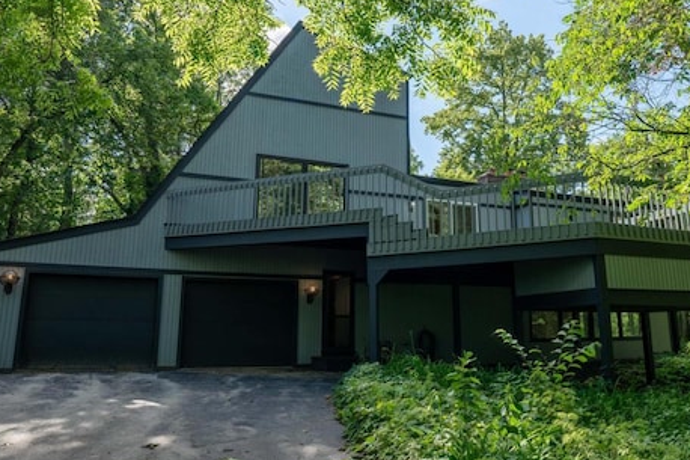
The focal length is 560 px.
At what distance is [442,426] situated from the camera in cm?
407

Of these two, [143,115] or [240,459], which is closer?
[240,459]

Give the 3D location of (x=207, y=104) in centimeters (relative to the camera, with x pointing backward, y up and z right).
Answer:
(-1754, 389, -425)

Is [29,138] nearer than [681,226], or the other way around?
[681,226]

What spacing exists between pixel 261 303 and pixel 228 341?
1043 mm

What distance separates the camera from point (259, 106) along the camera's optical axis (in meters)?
12.9

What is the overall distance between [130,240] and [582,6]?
9.35 meters

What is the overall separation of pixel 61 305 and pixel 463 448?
394 inches

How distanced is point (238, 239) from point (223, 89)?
44.0ft

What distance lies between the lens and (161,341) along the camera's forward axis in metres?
11.7

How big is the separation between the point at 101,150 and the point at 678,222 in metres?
15.0

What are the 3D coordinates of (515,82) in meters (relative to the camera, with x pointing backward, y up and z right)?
(-24.45, 6.59, 7.64)

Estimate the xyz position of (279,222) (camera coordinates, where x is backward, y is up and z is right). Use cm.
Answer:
(-1090, 15, -125)

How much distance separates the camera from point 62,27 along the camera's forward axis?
500cm

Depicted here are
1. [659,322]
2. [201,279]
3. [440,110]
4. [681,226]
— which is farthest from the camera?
[440,110]

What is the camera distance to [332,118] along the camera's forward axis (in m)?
13.3

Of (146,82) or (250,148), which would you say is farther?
(146,82)

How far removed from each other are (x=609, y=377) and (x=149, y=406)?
5.85 metres

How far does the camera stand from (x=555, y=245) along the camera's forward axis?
8.13 metres

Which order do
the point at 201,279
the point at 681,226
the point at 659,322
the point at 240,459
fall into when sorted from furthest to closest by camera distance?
1. the point at 659,322
2. the point at 201,279
3. the point at 681,226
4. the point at 240,459

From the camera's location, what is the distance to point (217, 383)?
9257 mm

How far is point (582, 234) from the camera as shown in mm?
7888

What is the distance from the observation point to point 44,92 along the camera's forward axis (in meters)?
5.26
